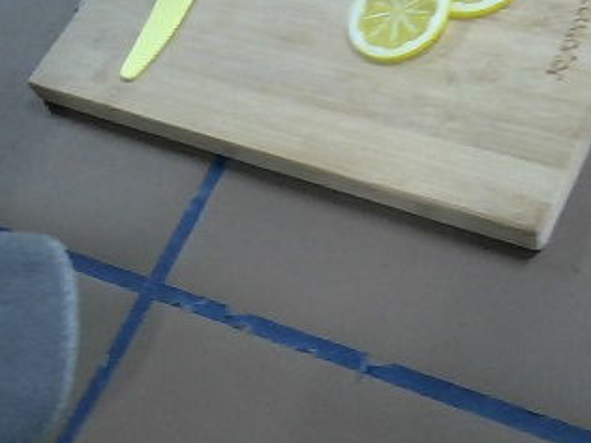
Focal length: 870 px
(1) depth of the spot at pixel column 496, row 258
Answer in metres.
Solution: The depth is 0.405 m.
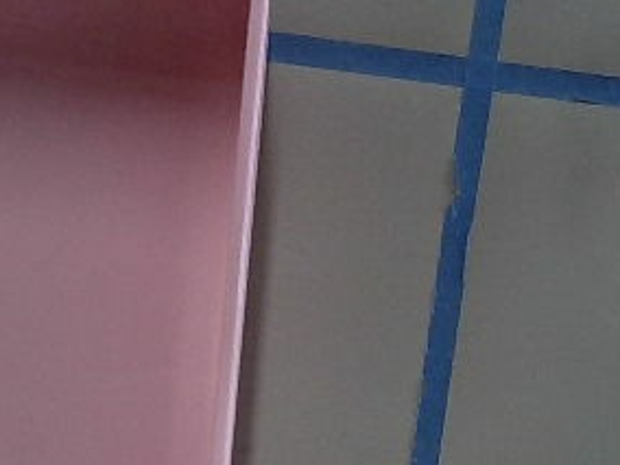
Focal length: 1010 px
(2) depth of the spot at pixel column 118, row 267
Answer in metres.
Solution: The depth is 0.351 m.
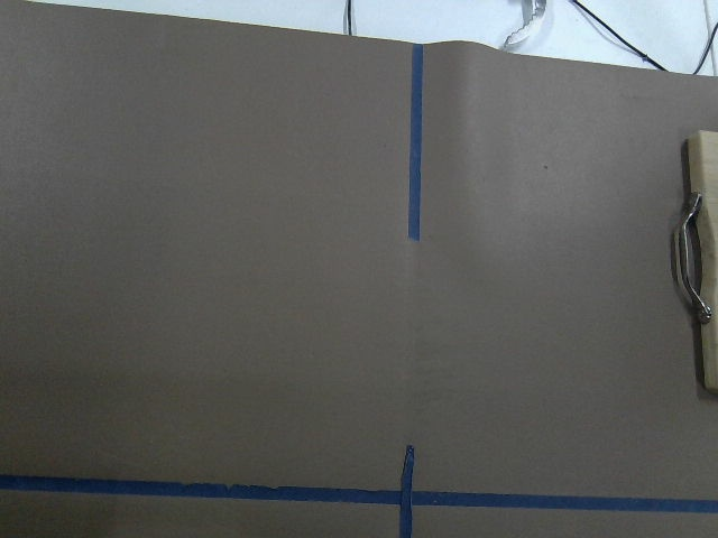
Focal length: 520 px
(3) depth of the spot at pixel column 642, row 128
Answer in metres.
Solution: The depth is 0.496 m.
